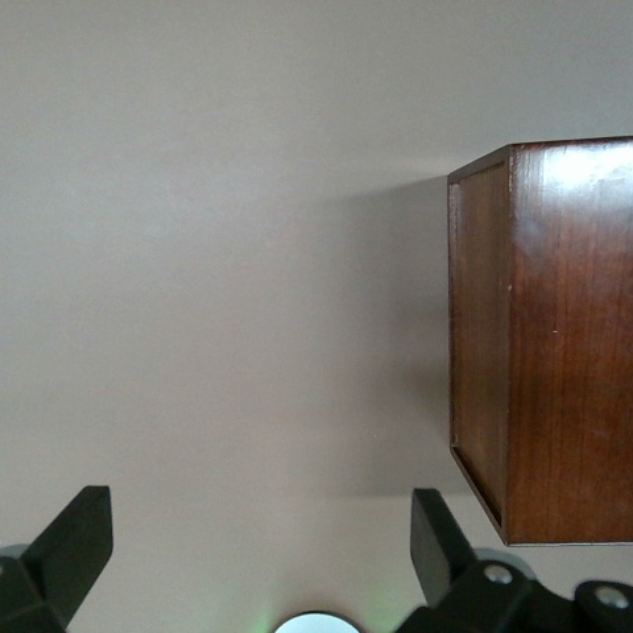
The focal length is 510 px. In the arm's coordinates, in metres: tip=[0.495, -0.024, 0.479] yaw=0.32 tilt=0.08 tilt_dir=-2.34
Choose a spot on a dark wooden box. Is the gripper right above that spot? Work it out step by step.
Dark wooden box: at (580, 238)
Spot straight below the gripper: (312, 323)
Offset right in the image ~ 0.223 m
Offset up in the image ~ 0.094 m
Image right, in the arm's axes = (cos(yaw), sin(yaw)) = (cos(0.32), sin(0.32)) = (0.949, 0.315)
Image up, in the arm's axes = (-sin(yaw), cos(yaw)) = (-0.315, 0.949)
Move = offset right * image right + offset up * image up = 0.223 * (0.949, 0.315) + 0.094 * (-0.315, 0.949) = (0.182, 0.159) m
New position = tip + move = (0.495, -0.024) + (0.182, 0.159) = (0.677, 0.135) m
Length of the move = sqrt(0.182**2 + 0.159**2) = 0.242 m
Lined up (within 0.02 m)? 0.242 >= 0.02, so no
